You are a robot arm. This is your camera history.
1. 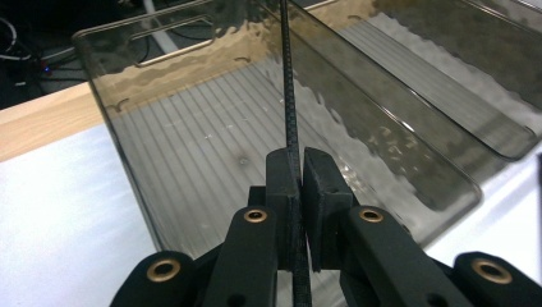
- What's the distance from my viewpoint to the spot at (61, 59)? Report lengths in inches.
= 51.6
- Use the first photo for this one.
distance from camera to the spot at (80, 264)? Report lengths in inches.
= 7.5
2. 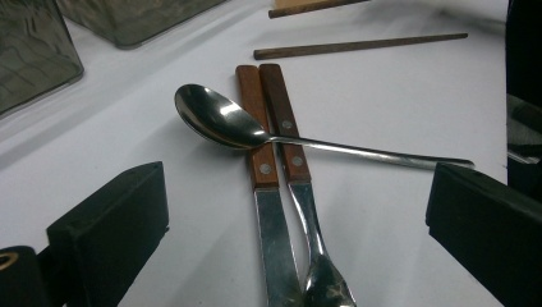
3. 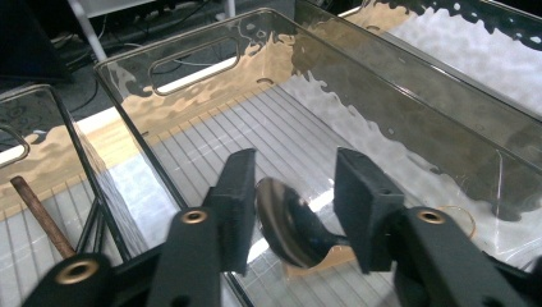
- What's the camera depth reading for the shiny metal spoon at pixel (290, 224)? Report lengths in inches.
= 4.4
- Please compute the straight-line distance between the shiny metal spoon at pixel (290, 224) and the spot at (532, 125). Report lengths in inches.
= 6.4
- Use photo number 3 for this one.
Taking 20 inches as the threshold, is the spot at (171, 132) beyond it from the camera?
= No.
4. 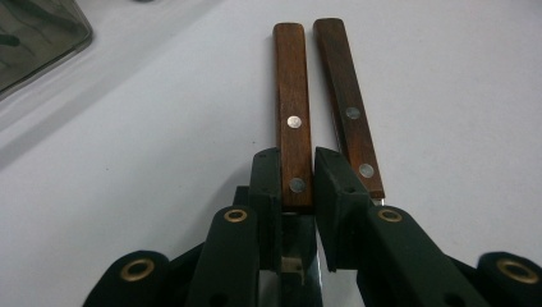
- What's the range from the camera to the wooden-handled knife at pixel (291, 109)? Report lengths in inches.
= 4.1
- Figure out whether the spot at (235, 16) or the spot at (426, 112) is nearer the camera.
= spot at (426, 112)
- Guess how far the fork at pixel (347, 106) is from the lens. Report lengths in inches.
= 4.8
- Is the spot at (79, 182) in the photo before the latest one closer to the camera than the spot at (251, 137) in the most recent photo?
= No.
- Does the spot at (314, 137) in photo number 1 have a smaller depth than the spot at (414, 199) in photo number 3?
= No.
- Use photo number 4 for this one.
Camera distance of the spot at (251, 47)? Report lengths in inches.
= 5.8
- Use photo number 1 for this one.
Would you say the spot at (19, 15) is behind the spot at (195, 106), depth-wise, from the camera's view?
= Yes.
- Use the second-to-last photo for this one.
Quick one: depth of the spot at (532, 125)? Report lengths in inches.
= 6.4
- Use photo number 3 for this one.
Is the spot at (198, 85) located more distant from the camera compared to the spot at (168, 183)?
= Yes.
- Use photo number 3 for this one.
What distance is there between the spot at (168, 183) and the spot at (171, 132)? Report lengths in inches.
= 5.2
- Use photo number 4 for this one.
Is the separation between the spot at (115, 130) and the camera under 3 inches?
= No.
